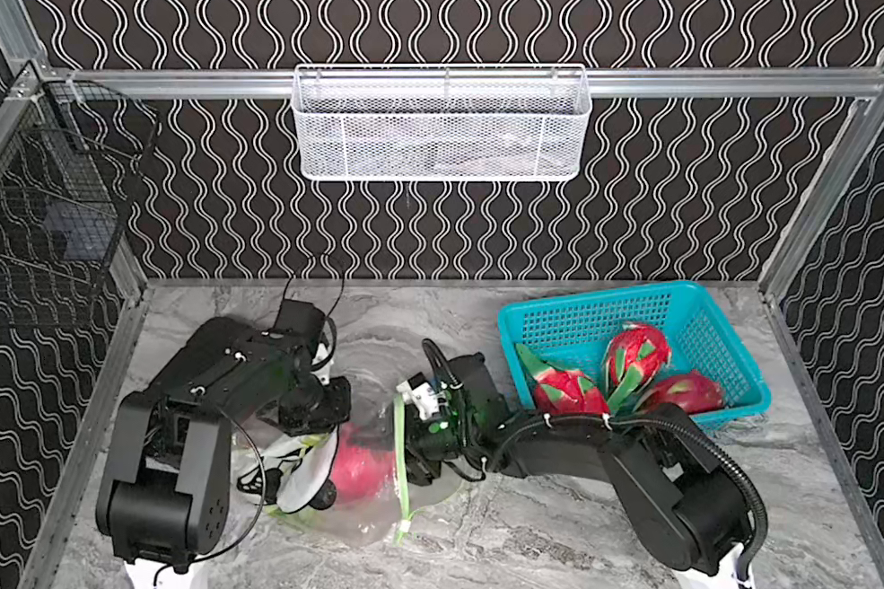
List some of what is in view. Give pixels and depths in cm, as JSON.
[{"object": "black wire basket", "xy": [49, 214], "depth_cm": 92.7}]
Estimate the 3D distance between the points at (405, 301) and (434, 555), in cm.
47.8
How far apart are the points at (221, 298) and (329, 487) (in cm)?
49.3
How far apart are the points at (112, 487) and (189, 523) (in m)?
0.073
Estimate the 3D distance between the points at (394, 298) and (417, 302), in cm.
4.4
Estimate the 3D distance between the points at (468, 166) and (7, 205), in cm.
62.5
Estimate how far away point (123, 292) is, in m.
1.255
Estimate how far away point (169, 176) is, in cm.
110.6
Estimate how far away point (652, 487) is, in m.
0.582
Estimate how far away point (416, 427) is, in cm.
90.4
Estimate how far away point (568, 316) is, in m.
1.089
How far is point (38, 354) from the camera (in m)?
0.971
